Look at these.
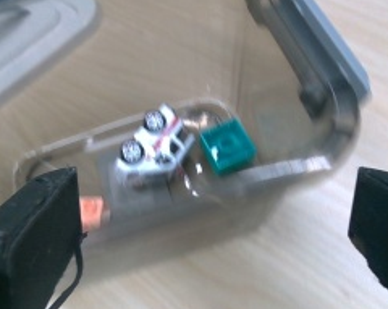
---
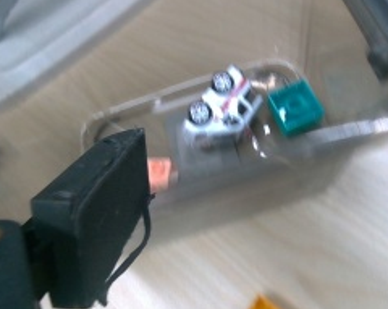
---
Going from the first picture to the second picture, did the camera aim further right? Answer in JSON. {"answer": "no"}
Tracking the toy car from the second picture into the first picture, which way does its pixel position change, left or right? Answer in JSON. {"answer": "left"}
